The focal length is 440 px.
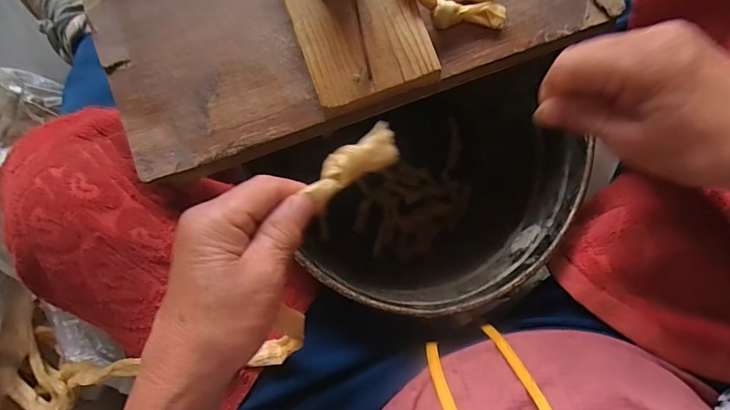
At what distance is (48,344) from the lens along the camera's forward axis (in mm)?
444

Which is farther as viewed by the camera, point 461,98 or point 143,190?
point 461,98

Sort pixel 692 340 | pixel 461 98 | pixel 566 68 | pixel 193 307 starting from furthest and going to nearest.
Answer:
pixel 461 98 → pixel 692 340 → pixel 566 68 → pixel 193 307

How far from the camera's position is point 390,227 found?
2.149 feet

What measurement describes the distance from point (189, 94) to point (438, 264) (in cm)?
42.9

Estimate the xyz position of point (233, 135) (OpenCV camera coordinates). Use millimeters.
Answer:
(-99, -52, 333)

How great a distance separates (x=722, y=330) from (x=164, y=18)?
46.4cm

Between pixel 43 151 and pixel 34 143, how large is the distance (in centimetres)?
2.6

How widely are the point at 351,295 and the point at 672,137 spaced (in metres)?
0.228

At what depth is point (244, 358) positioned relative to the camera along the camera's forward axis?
21.7 centimetres

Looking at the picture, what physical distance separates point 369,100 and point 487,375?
210 mm

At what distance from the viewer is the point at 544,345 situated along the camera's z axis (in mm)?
316

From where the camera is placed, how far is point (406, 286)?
64.2 cm

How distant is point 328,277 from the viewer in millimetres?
346

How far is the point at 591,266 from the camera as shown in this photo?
0.351 meters

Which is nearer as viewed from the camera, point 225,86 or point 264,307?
point 264,307

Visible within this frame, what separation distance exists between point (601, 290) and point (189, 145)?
331 millimetres

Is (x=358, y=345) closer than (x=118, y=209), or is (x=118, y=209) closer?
(x=118, y=209)

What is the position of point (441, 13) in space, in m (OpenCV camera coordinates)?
(0.056, -0.140, 0.325)

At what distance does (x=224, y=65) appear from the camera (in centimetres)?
33.7

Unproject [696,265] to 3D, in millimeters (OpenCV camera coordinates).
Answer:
(237, 43, 317)

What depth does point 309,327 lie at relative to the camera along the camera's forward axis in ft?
1.230

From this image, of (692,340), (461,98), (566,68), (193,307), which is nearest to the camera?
(193,307)
